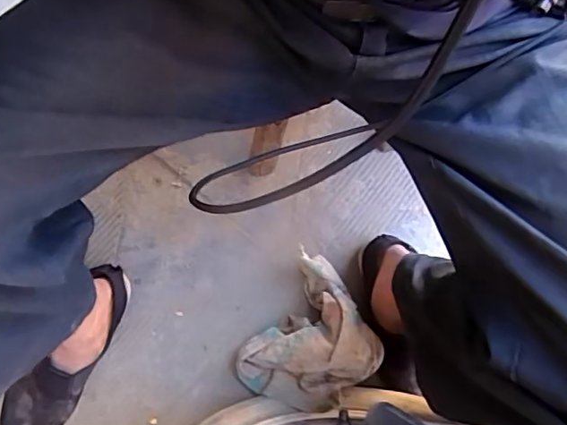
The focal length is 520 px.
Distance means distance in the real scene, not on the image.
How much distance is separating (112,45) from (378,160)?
56.5 centimetres

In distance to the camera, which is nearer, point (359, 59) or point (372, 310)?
point (359, 59)

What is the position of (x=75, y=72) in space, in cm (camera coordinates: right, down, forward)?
(-13.7, -9.3, 33.0)

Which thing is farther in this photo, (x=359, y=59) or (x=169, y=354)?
(x=169, y=354)

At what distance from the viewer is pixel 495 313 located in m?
0.409

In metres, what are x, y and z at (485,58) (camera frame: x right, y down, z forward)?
(0.159, -0.122, 0.424)

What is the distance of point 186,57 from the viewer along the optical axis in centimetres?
39.2

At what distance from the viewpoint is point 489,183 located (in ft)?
1.354

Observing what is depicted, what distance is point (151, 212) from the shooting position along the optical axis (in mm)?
782

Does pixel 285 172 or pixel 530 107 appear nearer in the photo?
pixel 530 107

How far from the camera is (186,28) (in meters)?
0.388

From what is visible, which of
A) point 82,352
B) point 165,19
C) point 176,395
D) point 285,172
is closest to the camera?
point 165,19

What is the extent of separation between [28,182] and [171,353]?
468 millimetres

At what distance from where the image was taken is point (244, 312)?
2.505 feet

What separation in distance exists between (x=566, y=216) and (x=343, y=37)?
204mm

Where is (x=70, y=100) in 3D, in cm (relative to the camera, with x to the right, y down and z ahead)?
(-13.9, -7.3, 32.7)

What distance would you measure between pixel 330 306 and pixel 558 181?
0.375m

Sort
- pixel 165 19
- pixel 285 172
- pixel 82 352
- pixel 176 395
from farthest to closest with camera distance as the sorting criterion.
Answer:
pixel 285 172, pixel 176 395, pixel 82 352, pixel 165 19

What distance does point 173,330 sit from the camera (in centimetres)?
74.0

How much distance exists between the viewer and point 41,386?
65.1cm

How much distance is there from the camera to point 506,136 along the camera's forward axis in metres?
0.411

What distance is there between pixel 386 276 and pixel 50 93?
50.3cm

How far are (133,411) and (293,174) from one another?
0.408 meters
